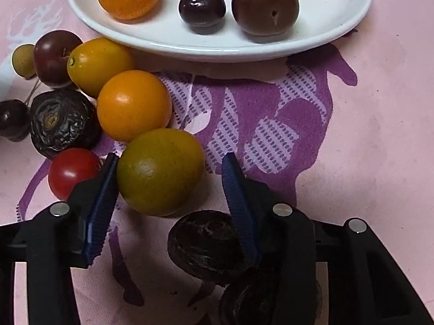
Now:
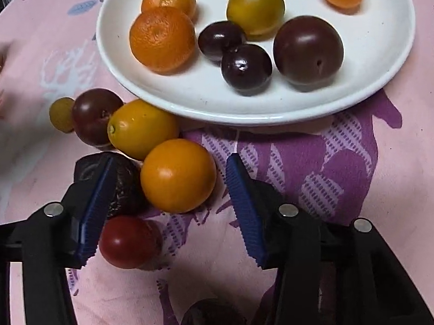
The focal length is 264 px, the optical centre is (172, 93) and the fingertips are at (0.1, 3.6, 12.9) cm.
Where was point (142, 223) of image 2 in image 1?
[96, 156]
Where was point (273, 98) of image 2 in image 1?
[228, 38]
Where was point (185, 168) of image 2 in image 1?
[141, 94]
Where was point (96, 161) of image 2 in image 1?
[54, 96]
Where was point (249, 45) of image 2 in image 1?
out of view
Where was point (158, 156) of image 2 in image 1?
[114, 84]
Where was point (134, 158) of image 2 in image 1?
[91, 96]
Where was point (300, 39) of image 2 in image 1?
out of view
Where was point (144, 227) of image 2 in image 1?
[97, 160]
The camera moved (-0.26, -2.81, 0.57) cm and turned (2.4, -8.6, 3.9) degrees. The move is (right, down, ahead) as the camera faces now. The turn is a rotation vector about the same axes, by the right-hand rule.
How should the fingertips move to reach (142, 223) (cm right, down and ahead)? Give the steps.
Match in image 1: (96, 156)
Lens distortion: too large to triangulate
Depth: about 12.1 cm
Right of the camera: about -1.5 cm
Down from the camera: about 6.5 cm
Offset = (right, down, depth) - fingertips = (-1.5, 6.5, 12.1) - (0.1, 3.6, 12.9) = (-1.6, 2.9, -0.8) cm
Between the fingers? no
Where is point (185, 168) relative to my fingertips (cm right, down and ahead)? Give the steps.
Match in image 1: (141, 94)
Lens distortion: small
With the camera's turn undone = (141, 94) rotated by (-2.4, 8.6, -3.9) degrees = (181, 106)
Parallax in y = 106 - 168 = -62 px
Pixels from centre = 106 - 93 = 13 px
Depth = (focal length * move down - pixels from centre * move ahead) / parallax = (264 * (-2.81) - 13 * 0.57) / (-62) = (-741.84 - 7.41) / (-62) = -749.25 / (-62) = 12.1 cm
Right of the camera: about 0.6 cm
Down from the camera: about 3.6 cm
Offset = (right, down, depth) - fingertips = (0.6, 3.6, 12.1) - (0.1, 3.6, 12.9) = (0.5, 0.0, -0.8) cm
Between the fingers? yes
